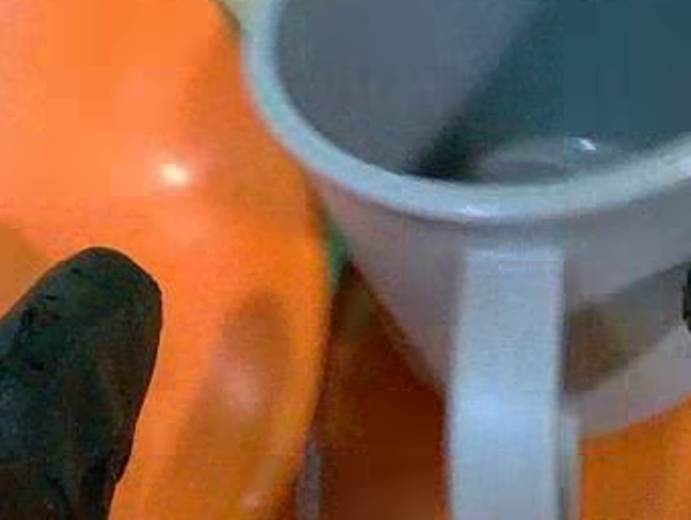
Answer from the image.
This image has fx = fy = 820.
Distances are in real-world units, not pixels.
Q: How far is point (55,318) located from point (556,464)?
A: The 3D distance between point (55,318) and point (556,464) comes to 5.8 cm.
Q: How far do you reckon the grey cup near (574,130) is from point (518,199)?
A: Measured point to point, the grey cup near (574,130) and point (518,199) are 9.5 cm apart.
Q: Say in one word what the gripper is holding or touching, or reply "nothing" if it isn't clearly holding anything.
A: Nothing
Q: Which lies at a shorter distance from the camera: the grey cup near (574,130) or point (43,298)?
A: Comparing how far the grey cup near (574,130) and point (43,298) are from the camera, the nearer is point (43,298).
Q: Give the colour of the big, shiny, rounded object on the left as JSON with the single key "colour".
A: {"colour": "orange"}
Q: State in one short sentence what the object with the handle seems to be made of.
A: It seems to be made of smooth plastic or glazed ceramic.
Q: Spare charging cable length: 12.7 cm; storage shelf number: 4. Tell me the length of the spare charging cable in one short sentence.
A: The spare charging cable is 12.7 cm long.
